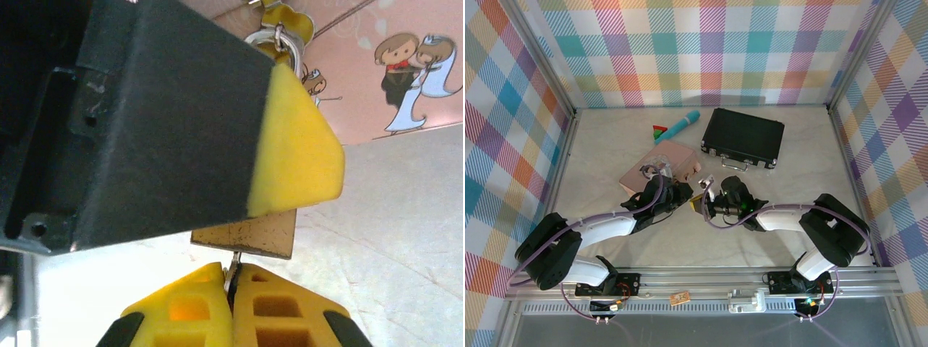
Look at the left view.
Input: If the end effector should aim straight at the brown tag located at (249, 234), what in-plane move is needed?
[A] right 0cm; down 2cm [B] right 0cm; up 2cm
Output: B
Input: The key located at (236, 261): nearer than 2cm to the end effector's fingertips?
[A] Yes [B] No
Output: A
